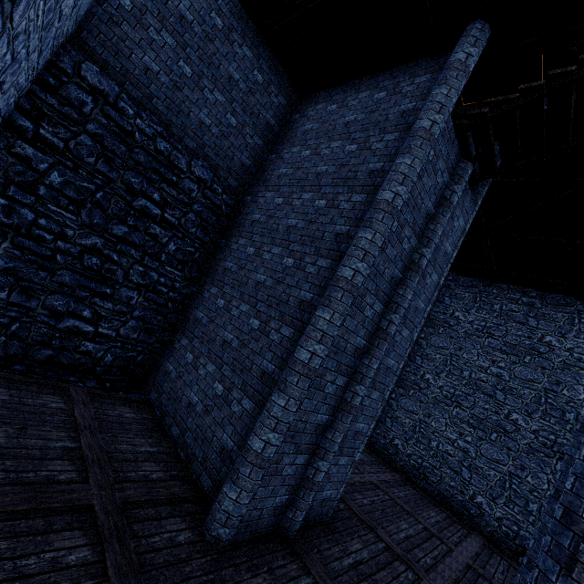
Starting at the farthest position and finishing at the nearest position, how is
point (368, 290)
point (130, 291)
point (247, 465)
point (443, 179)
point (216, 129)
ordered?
point (216, 129) > point (130, 291) > point (443, 179) > point (368, 290) > point (247, 465)

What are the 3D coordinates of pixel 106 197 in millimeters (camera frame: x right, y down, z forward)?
(-3977, -2023, 6254)

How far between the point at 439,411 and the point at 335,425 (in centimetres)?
1028

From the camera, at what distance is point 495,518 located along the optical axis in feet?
35.3

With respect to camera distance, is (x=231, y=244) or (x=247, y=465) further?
(x=231, y=244)

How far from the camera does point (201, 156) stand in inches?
305

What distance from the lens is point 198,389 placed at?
6344 mm

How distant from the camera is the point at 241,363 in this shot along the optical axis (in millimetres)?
5871

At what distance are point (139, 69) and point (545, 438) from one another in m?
17.0

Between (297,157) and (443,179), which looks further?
(297,157)

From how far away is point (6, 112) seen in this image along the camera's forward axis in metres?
4.70

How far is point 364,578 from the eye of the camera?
17.0 ft

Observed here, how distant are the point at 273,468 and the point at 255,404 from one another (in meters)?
1.04

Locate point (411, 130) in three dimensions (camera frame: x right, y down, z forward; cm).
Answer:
(213, -287, 520)

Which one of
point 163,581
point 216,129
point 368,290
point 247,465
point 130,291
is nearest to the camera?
point 163,581

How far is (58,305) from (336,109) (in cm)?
803

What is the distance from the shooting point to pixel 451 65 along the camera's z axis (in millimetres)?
5285

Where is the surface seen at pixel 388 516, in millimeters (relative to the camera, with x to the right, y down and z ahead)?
(2656, 6205, 8055)

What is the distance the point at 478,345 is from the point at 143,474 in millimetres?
13950

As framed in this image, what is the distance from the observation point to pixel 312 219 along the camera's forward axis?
21.1ft

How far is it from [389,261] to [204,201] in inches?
204

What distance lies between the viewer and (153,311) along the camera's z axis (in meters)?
7.48

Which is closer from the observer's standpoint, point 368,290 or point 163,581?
point 163,581
